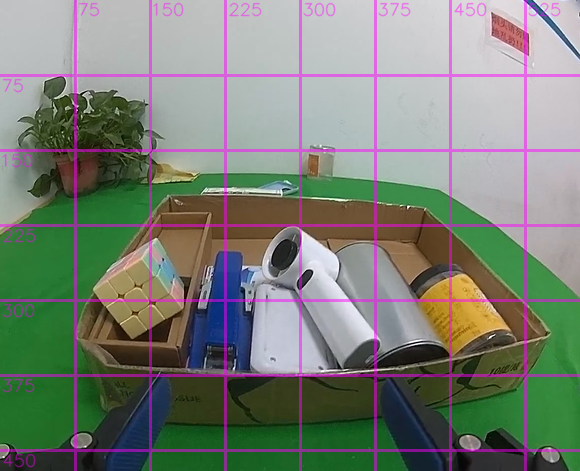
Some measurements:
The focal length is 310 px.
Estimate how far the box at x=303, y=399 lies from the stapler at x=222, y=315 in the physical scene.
88 mm.

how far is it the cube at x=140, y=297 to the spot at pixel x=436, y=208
828 mm.

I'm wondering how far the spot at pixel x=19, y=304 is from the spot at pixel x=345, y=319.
452 mm.

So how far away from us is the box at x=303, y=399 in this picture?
204 mm.

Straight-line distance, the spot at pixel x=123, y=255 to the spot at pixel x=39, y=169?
815 mm.

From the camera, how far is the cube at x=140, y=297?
230 mm.

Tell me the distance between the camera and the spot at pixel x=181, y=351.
215 mm.

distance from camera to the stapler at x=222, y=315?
228 mm.

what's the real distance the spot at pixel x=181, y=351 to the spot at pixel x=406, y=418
180 mm.

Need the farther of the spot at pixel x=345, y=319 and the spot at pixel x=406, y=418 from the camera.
The spot at pixel x=345, y=319.

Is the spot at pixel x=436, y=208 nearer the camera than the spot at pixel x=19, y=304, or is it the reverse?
The spot at pixel x=19, y=304.

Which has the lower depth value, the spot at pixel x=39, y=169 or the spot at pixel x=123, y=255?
The spot at pixel x=123, y=255.

